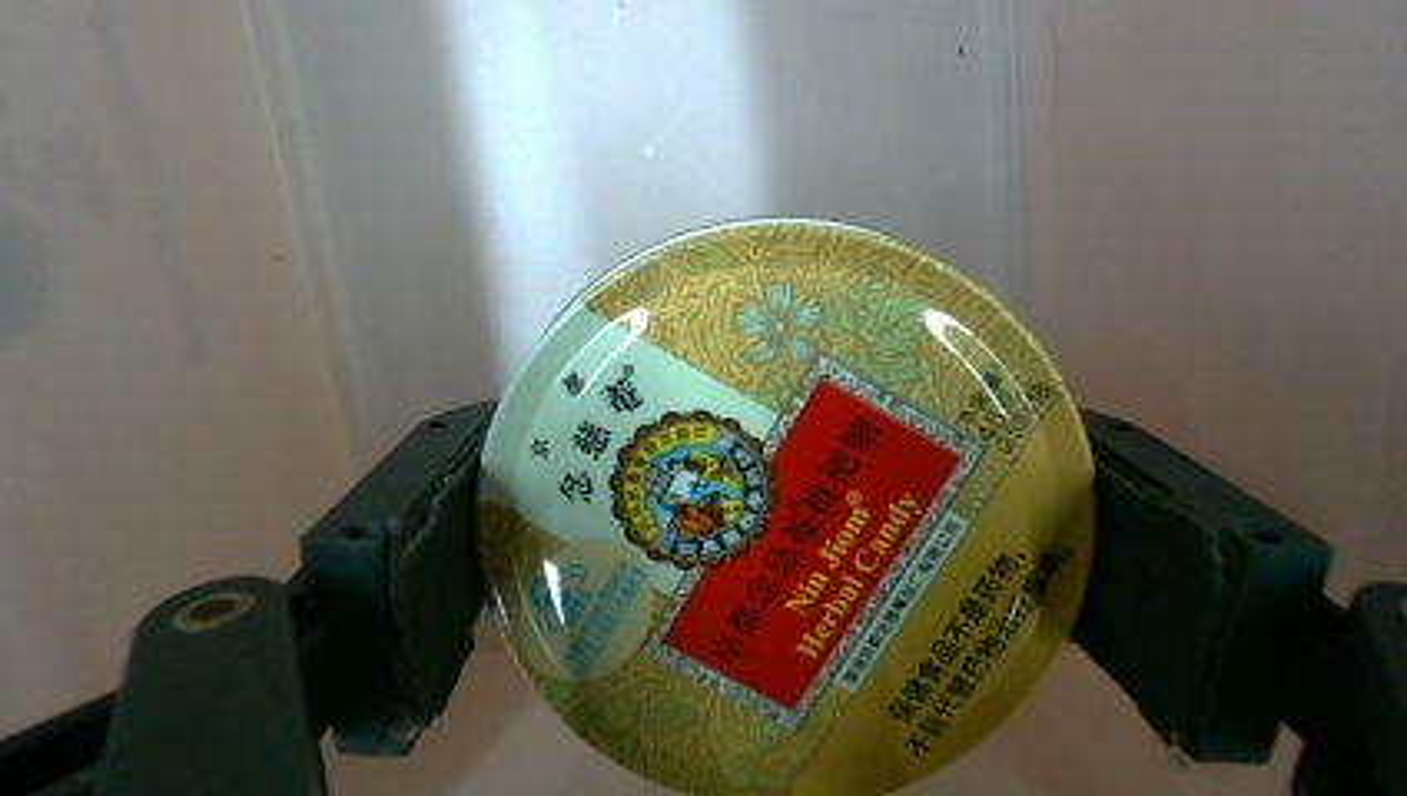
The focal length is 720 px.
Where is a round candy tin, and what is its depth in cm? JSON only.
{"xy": [788, 492], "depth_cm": 7.7}
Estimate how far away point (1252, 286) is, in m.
0.148
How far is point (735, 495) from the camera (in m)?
0.078
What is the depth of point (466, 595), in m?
0.080
